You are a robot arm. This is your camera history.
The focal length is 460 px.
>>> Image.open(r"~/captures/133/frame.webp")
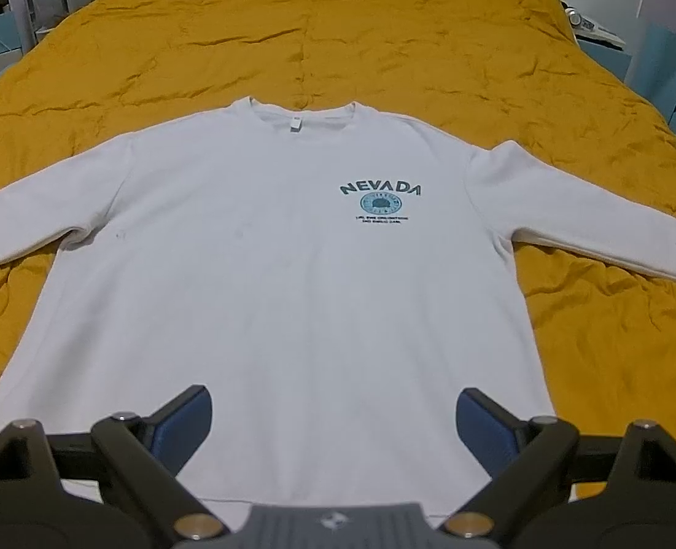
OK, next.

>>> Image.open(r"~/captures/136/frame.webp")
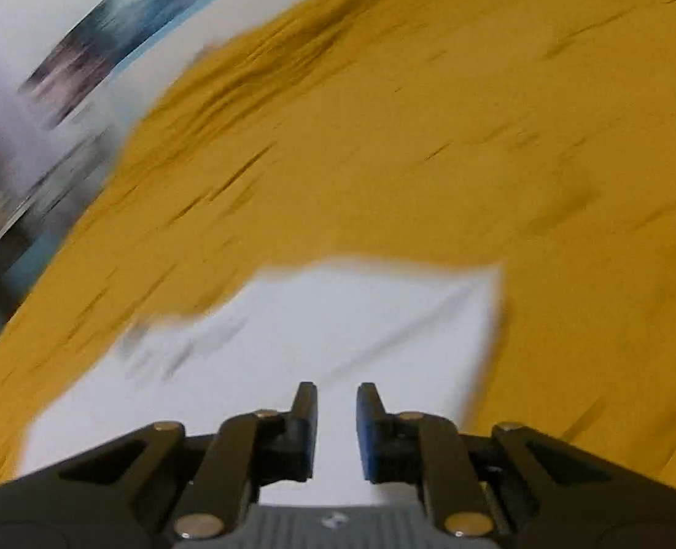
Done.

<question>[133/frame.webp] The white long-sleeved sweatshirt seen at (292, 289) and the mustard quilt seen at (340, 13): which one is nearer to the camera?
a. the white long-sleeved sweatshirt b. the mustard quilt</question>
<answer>a</answer>
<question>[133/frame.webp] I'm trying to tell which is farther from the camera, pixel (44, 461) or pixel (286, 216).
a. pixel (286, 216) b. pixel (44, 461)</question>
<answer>a</answer>
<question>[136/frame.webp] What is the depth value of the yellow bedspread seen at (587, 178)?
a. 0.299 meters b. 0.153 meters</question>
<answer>a</answer>
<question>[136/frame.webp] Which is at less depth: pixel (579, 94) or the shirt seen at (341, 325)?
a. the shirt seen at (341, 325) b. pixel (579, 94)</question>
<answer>a</answer>
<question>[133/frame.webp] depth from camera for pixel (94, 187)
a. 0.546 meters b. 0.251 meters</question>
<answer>a</answer>
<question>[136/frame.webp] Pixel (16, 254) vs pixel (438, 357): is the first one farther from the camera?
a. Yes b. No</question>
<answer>a</answer>
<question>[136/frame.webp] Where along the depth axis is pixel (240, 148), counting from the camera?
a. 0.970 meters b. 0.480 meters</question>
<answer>a</answer>
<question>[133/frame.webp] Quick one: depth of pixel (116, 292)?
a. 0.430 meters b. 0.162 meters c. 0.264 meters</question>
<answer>a</answer>
